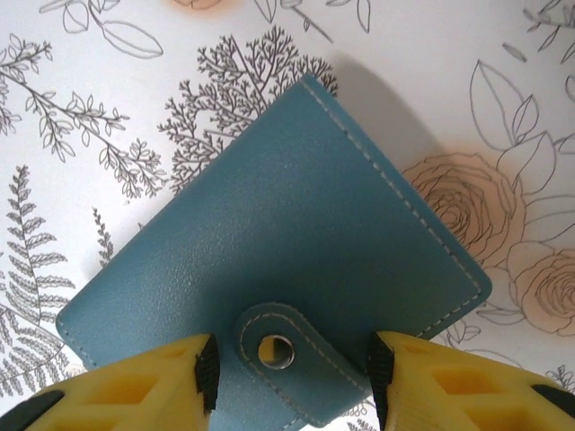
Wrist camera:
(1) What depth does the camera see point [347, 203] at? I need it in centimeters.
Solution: Around 8.6 centimeters.
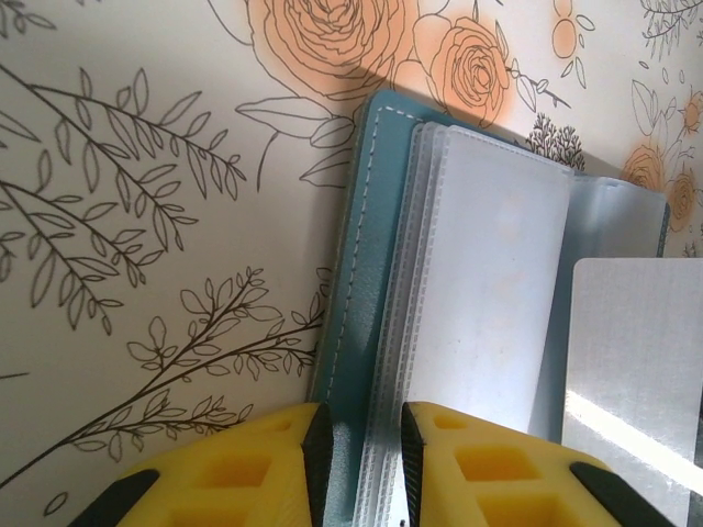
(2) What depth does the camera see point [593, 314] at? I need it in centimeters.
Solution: Around 11.5 centimeters.
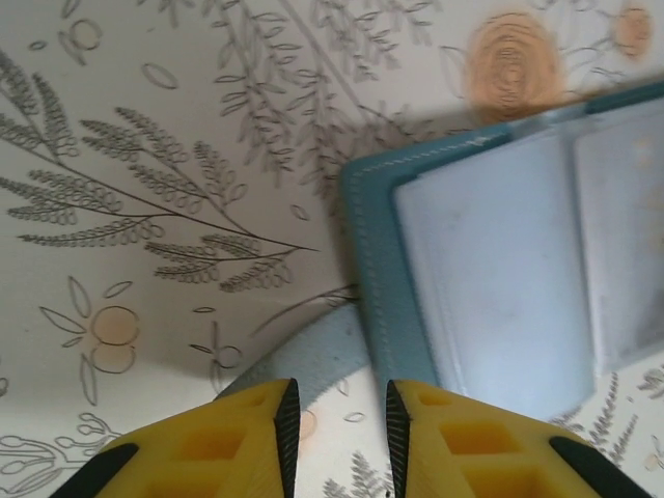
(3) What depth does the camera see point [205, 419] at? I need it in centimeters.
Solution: Around 7.1 centimeters.
